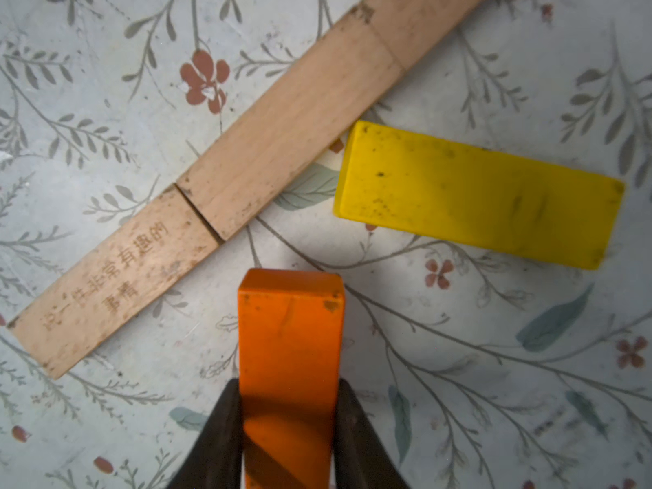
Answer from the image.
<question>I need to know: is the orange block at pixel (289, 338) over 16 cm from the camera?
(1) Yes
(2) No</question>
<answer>2</answer>
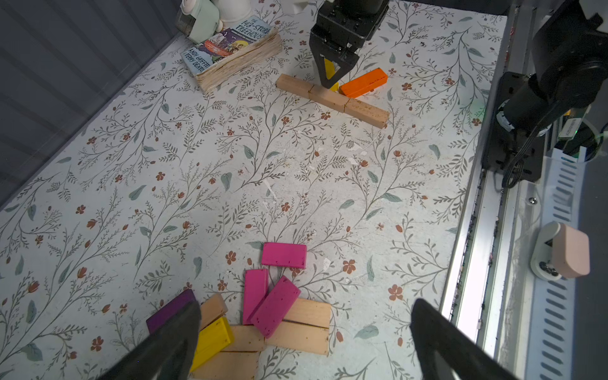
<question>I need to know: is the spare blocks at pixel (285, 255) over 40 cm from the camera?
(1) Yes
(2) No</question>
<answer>2</answer>
